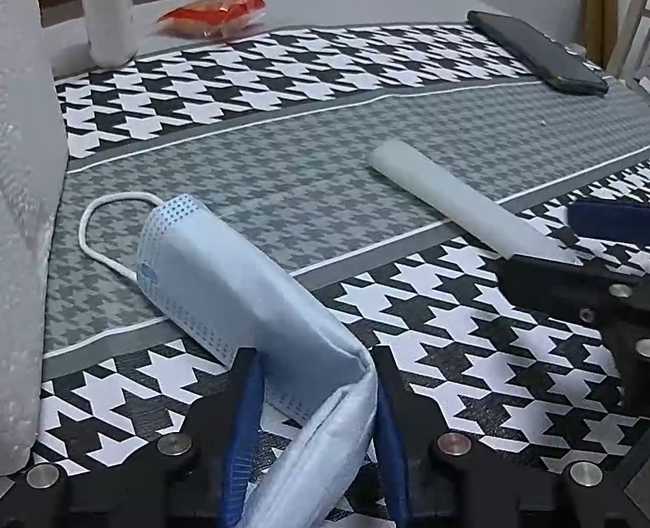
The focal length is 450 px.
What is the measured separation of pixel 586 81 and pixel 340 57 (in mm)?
223

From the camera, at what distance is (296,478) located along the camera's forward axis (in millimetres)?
88

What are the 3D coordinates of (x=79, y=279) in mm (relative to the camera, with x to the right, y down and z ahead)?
(-96, 7, 155)

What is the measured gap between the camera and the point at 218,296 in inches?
4.86

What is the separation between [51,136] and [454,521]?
0.678 ft

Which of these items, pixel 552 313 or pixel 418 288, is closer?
pixel 552 313

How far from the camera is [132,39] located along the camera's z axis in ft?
0.90

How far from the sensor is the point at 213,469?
0.246ft

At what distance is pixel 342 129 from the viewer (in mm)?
237

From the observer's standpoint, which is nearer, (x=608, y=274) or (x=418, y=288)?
(x=608, y=274)

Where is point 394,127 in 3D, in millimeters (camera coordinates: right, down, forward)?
(40, -78, 244)

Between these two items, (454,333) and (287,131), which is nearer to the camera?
(454,333)

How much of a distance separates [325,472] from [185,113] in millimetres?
215

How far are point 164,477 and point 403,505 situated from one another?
4.2 cm

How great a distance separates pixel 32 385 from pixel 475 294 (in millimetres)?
162

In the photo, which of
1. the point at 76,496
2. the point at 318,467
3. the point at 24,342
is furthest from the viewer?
the point at 24,342

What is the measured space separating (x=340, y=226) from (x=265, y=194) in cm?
3.8

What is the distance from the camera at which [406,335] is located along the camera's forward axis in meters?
0.15

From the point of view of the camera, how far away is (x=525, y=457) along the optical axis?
0.411ft

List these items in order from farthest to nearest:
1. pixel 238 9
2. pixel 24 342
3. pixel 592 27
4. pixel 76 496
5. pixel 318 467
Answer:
1. pixel 592 27
2. pixel 238 9
3. pixel 24 342
4. pixel 318 467
5. pixel 76 496

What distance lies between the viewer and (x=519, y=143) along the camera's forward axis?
0.25 m

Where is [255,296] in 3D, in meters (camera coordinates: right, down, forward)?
(-0.018, 0.009, 0.117)

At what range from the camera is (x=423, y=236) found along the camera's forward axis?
0.614 ft
